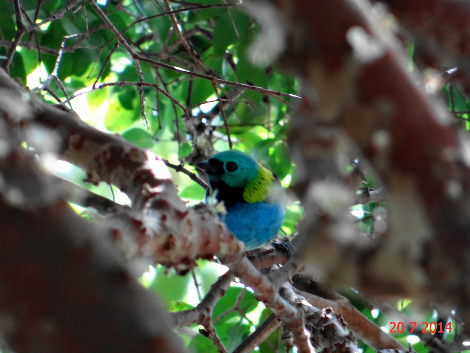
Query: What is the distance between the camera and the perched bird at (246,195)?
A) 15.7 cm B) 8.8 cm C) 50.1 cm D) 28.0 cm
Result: C
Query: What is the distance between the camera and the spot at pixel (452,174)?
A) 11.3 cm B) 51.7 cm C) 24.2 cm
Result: C
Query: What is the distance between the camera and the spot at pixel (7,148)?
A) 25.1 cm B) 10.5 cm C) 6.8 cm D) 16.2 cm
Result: A
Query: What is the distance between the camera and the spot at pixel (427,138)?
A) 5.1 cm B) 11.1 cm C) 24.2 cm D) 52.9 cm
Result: C
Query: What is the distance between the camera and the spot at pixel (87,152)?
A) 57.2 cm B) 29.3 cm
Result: B
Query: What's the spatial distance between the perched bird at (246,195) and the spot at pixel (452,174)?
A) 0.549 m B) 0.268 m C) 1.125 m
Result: B
